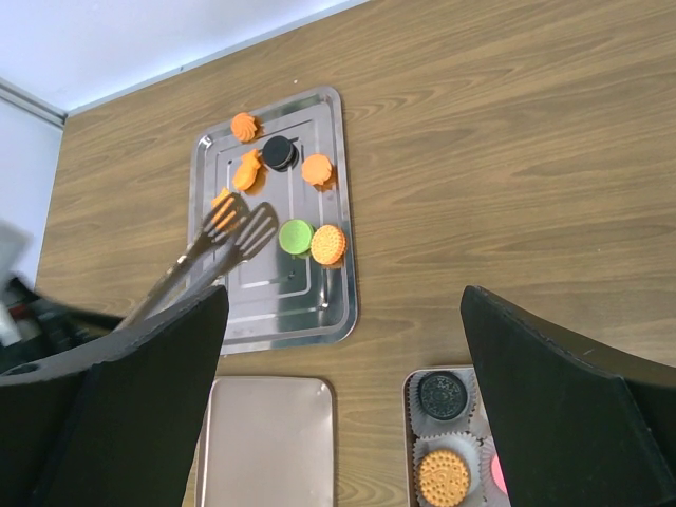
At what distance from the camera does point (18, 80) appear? around 0.790 meters
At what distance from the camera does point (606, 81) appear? around 0.428 meters
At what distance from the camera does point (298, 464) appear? around 0.471 meters
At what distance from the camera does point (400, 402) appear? around 0.441 meters
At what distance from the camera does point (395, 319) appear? around 0.464 meters
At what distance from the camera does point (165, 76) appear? around 0.746 meters
